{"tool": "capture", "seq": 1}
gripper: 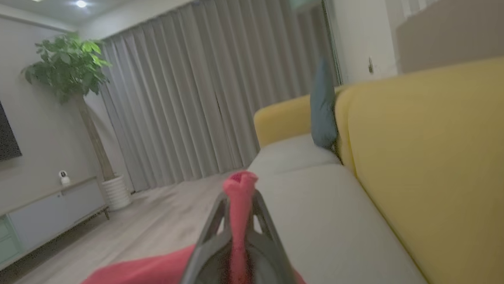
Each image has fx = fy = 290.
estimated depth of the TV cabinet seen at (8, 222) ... 1.89 m
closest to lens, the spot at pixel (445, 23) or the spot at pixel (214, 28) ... the spot at pixel (445, 23)
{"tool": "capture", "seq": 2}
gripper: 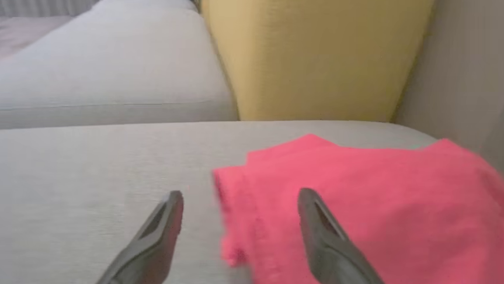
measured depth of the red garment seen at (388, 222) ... 0.16 m
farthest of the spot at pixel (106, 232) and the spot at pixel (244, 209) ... the spot at pixel (106, 232)
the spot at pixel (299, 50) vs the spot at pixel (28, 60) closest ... the spot at pixel (299, 50)
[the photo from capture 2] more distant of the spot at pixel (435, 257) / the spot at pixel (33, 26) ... the spot at pixel (33, 26)
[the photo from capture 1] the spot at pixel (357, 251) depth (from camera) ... 0.61 m
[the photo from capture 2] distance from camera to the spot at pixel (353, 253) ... 0.08 m
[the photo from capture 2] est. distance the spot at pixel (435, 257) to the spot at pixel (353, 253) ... 0.12 m
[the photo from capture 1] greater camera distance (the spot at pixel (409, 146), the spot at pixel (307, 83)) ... the spot at pixel (307, 83)
